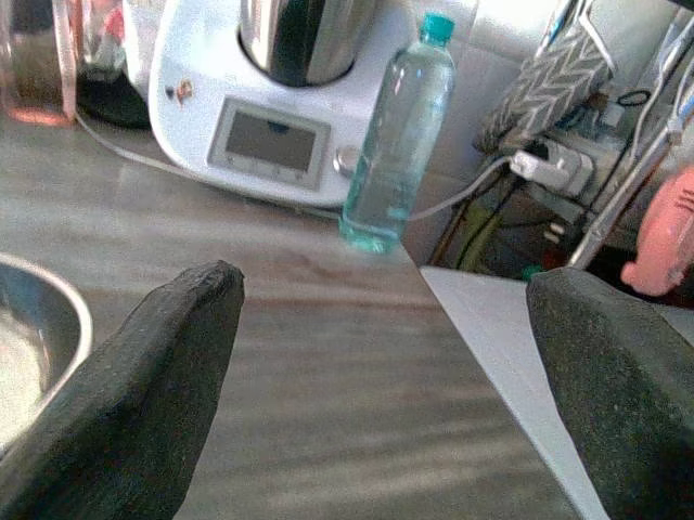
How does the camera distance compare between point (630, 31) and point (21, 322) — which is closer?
point (21, 322)

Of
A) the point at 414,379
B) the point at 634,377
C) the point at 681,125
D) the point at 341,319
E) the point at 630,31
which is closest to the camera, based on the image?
the point at 634,377

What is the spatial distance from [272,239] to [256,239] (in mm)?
17

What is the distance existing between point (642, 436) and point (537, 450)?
0.239 meters

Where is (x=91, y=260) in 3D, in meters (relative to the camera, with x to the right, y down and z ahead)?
(-0.180, 0.007, 0.308)

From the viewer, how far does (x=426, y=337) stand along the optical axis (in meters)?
0.347

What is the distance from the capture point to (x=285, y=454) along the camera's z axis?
0.702ft

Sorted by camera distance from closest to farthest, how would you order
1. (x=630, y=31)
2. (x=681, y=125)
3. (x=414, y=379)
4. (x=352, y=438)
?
1. (x=352, y=438)
2. (x=414, y=379)
3. (x=681, y=125)
4. (x=630, y=31)

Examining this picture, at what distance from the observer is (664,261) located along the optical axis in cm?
44.7

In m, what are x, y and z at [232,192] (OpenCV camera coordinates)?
(-0.131, -0.067, 0.503)

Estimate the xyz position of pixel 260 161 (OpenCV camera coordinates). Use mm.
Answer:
(-93, -97, 478)

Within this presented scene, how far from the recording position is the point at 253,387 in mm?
247

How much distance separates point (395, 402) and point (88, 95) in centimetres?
55.6

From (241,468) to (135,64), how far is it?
0.584 meters

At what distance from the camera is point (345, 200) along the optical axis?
47.1 centimetres

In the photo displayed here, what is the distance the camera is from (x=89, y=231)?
34.3cm

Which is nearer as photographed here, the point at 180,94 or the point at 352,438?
the point at 352,438

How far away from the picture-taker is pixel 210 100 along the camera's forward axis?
48.1 centimetres

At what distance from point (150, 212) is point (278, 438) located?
10.53 inches

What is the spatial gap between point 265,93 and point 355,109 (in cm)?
10.6

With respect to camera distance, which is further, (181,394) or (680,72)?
(680,72)

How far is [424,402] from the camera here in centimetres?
27.6

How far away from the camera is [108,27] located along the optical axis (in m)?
0.590
